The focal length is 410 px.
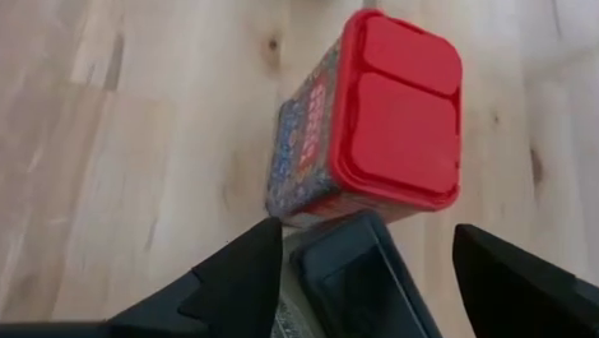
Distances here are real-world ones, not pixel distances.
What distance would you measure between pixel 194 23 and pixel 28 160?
0.308ft

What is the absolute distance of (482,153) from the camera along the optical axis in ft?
0.820

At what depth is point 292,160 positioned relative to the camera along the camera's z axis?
168mm

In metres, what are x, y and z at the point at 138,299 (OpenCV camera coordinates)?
(-0.063, 0.051, 0.166)

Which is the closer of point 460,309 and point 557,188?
point 460,309

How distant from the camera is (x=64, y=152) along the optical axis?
171 mm

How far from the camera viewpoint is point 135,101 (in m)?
0.186

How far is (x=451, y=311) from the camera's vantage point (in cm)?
21.3

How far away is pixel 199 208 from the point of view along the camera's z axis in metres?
0.183

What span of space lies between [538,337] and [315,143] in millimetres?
91

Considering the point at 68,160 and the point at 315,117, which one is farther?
the point at 68,160

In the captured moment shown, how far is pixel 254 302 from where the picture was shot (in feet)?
0.260

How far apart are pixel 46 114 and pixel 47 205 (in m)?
0.037

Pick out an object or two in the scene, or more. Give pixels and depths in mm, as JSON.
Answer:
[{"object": "dark tin", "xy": [362, 301], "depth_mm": 112}]

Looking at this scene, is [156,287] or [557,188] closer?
[156,287]

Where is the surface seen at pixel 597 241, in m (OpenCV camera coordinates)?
(0.205, 0.050, 0.267)

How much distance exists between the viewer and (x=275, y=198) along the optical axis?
0.182 meters

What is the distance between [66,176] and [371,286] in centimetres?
12.8
